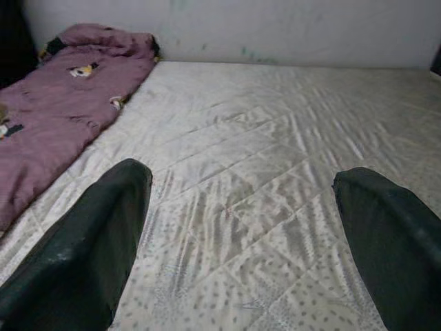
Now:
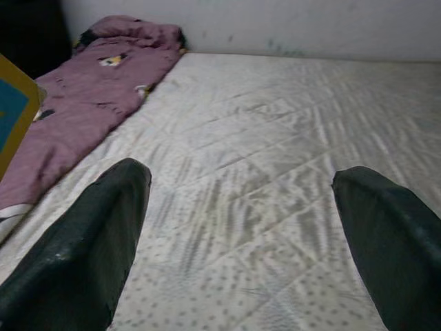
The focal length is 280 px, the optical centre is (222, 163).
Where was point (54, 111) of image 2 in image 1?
[22, 126]
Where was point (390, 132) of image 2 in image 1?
[362, 137]
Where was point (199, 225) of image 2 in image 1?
[187, 241]
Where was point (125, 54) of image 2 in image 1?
[97, 64]
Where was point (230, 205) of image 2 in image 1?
[216, 218]
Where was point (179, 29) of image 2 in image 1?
[152, 38]
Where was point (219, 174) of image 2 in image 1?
[203, 187]
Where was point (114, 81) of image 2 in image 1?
[86, 92]
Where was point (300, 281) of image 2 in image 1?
[291, 292]
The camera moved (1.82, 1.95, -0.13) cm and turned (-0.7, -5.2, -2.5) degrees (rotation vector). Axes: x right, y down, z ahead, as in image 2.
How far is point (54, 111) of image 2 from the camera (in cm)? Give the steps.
Same point in image 1: (22, 126)
Lens distortion: small
Without the rotation = (22, 126) rotated by (0.7, 5.2, 2.5) degrees = (60, 117)
Shift in x = 60 - 54 = 6 px, too small to triangulate
Estimated depth: about 81.6 cm
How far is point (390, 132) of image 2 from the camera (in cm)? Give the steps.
Same point in image 1: (362, 137)
Lens distortion: small
Without the rotation = (362, 137) rotated by (0.7, 5.2, 2.5) degrees = (397, 139)
Shift in x = 397 - 390 = 7 px, too small to triangulate
Estimated depth: about 76.1 cm
